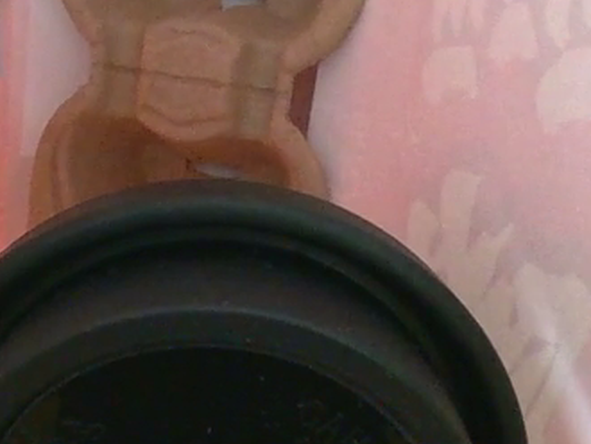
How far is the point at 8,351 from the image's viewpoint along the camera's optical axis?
74 millimetres

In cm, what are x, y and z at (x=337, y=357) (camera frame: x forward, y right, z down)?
(7.4, 0.4, 1.4)

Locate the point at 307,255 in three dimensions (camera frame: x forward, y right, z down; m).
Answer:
(0.087, 0.001, 0.004)

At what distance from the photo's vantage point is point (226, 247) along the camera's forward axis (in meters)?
0.09

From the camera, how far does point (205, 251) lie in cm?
8.5

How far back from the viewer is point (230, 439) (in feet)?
0.26

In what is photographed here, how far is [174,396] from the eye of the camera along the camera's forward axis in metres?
0.08

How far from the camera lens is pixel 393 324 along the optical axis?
8.8 cm

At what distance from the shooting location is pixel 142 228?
8.4 cm

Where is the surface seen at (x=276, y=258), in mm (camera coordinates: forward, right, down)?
(88, -3, 5)

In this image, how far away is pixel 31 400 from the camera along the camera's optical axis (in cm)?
7.0

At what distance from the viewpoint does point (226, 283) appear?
78 mm

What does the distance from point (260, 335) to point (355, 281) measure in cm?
1.9
